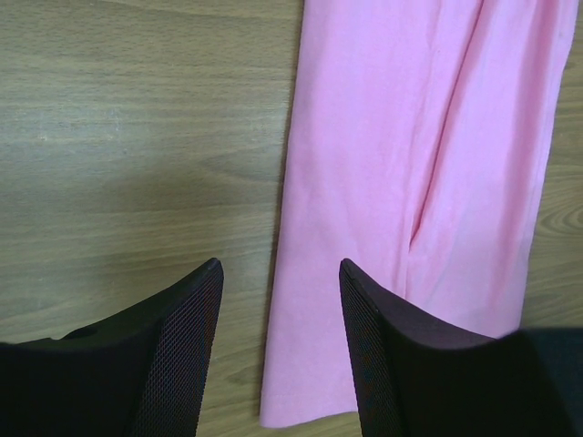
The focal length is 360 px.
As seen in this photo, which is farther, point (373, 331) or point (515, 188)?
point (515, 188)

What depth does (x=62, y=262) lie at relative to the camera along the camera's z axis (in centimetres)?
18.2

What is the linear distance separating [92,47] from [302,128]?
0.383 ft

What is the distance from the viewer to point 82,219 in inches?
7.18

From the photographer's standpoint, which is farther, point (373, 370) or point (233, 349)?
point (233, 349)

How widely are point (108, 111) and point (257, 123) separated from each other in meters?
0.078

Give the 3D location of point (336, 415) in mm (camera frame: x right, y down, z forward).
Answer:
(32, 142, 262)

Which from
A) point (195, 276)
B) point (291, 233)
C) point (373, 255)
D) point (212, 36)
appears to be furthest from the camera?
point (373, 255)

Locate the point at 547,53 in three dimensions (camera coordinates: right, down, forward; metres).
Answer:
(0.208, -0.139, 0.289)

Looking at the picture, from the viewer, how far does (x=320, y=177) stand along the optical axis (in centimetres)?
22.5

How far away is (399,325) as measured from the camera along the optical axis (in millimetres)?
79

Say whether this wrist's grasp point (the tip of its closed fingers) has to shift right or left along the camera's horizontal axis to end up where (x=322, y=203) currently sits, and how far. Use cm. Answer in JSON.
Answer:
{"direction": "right", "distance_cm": 2.4}

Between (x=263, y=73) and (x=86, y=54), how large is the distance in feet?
0.298

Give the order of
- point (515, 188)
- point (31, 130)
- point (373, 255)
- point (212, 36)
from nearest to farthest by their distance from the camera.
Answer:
point (31, 130)
point (212, 36)
point (373, 255)
point (515, 188)

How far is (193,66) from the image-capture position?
191mm

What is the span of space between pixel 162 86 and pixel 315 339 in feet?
0.597

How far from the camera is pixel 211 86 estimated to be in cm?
19.7

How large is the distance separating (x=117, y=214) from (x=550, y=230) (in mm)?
355

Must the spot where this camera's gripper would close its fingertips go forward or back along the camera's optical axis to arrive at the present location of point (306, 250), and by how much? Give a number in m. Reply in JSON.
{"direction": "forward", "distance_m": 0.080}

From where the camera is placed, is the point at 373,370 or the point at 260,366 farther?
the point at 260,366

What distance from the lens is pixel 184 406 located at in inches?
3.83

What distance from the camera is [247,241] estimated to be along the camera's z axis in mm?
217

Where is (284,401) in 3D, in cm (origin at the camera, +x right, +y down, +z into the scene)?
(-0.6, 11.8, 23.3)

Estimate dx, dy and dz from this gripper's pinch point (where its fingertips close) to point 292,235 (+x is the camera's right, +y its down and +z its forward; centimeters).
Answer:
(0.6, -1.1, 7.5)

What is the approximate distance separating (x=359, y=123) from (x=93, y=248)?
17.3cm

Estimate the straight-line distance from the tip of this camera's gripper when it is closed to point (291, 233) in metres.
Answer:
0.075

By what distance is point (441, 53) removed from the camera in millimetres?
246
